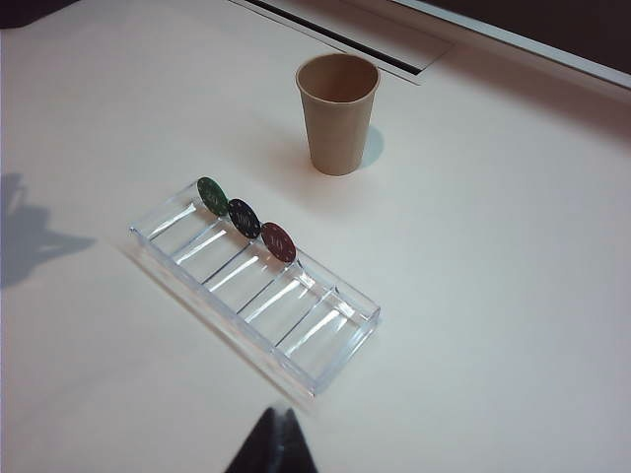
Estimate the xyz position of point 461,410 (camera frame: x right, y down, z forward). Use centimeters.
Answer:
(9.6, 11.9, 30.6)

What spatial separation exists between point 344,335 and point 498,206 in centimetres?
19.7

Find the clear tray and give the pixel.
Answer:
[325, 345]

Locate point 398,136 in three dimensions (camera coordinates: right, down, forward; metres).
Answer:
(0.083, -0.106, 0.482)

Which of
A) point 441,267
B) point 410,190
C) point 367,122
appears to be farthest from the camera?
point 410,190

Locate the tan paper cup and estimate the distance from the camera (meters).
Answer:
(337, 112), 0.374 meters

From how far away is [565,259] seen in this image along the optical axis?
382 mm

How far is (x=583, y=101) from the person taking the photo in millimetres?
516

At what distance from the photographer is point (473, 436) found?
0.30 meters

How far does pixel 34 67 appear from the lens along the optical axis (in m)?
0.57

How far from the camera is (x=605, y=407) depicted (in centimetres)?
30.7

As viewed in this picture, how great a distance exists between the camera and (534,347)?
33.4 cm

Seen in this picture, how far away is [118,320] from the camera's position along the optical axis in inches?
13.74

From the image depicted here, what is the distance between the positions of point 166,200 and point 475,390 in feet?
1.02

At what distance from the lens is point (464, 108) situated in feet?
1.67

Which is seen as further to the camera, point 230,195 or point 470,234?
point 230,195

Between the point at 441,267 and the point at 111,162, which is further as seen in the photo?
the point at 111,162

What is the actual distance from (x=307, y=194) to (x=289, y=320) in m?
0.14

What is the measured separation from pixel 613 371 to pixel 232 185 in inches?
13.81
